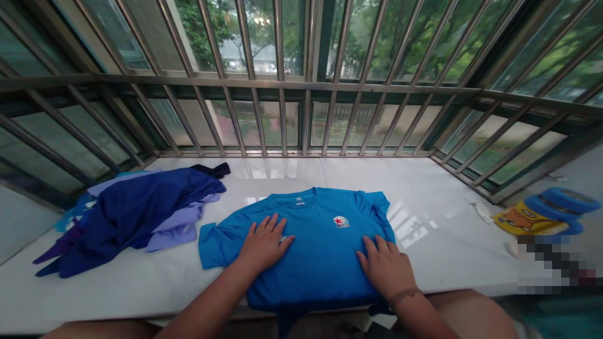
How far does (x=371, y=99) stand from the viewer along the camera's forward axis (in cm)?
73.3

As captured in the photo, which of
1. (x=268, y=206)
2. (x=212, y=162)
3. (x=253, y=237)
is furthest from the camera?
(x=212, y=162)

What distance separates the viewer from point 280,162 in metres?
0.937

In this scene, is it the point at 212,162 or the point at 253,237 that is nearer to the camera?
the point at 253,237

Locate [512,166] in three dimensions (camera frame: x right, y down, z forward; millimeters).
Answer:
(871, -17, 666)

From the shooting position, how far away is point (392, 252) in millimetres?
427

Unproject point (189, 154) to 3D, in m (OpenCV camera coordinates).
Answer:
(-0.545, -0.097, 0.873)

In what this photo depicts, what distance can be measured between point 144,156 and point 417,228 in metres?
1.669

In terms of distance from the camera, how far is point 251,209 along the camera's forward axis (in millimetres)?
596

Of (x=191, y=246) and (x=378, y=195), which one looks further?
(x=378, y=195)

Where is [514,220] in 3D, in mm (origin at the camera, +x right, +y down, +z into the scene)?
(665, 210, 512)

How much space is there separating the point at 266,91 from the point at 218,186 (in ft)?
1.723

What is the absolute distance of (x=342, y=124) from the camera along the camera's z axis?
555.7cm

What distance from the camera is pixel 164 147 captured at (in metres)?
0.862

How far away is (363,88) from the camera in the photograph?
0.618 metres

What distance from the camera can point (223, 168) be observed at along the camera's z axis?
790 mm

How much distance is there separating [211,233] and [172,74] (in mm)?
717

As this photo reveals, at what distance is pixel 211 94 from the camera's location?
714 mm

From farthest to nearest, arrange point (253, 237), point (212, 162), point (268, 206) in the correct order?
point (212, 162) → point (268, 206) → point (253, 237)

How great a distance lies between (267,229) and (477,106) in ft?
3.386

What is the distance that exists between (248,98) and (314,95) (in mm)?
271

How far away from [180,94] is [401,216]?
62.03 inches

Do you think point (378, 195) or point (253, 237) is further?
point (378, 195)
